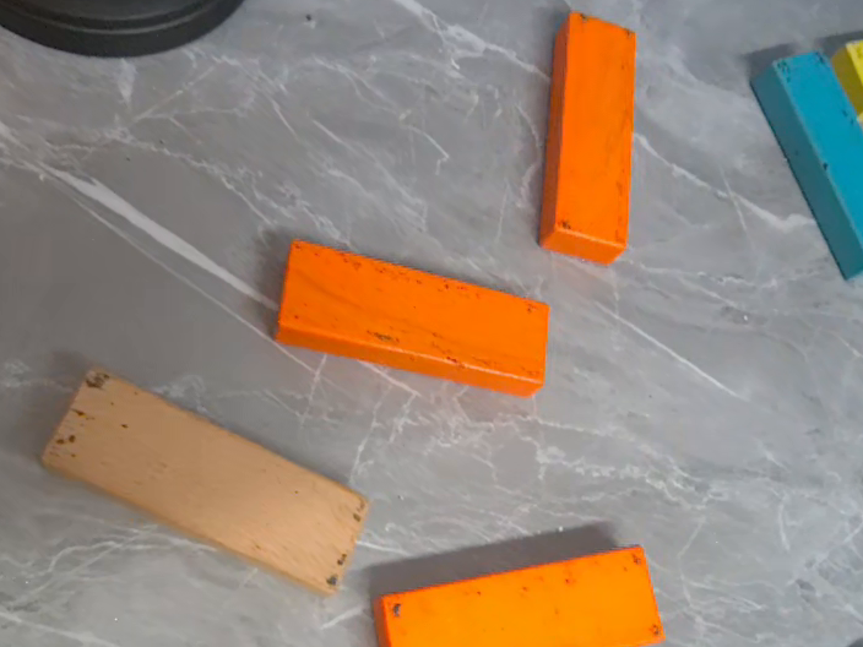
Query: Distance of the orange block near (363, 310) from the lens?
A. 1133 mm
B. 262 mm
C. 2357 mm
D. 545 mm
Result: B. 262 mm
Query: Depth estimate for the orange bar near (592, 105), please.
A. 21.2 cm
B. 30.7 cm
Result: B. 30.7 cm
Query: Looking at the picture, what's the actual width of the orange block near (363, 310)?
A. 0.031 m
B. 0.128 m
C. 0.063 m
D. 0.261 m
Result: A. 0.031 m
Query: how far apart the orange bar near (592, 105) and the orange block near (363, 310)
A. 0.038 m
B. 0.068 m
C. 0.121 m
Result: C. 0.121 m
